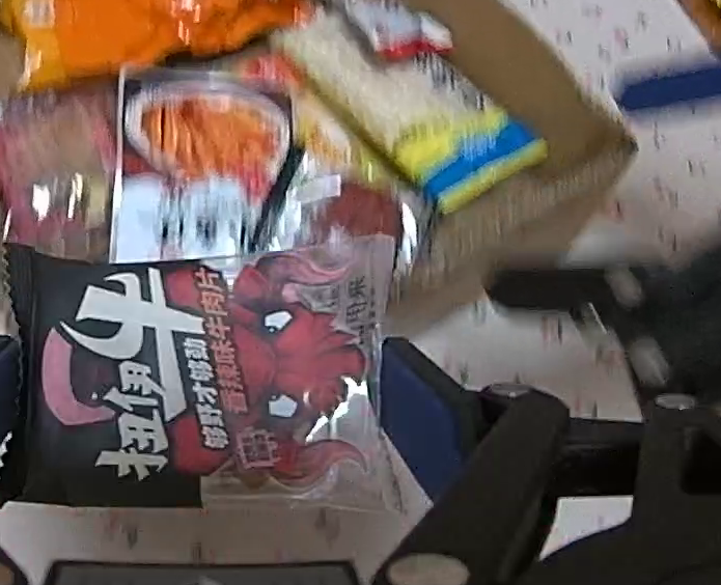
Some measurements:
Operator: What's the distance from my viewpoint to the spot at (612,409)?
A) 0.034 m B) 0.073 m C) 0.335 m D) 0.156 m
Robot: C
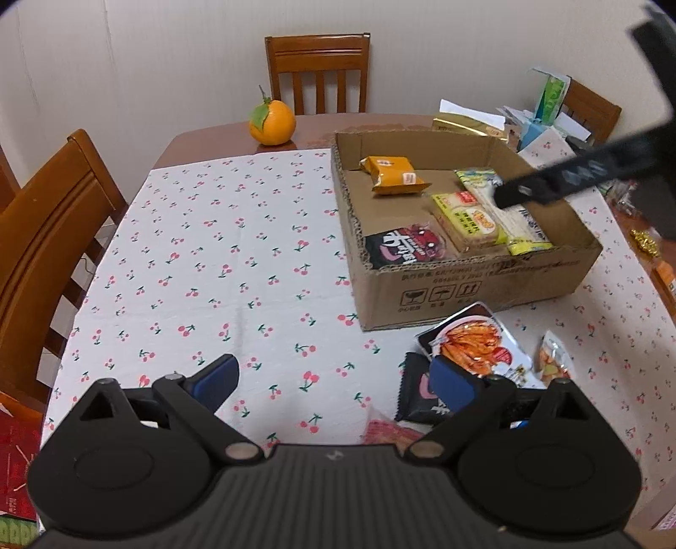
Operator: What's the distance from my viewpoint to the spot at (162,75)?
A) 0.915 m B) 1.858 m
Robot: A
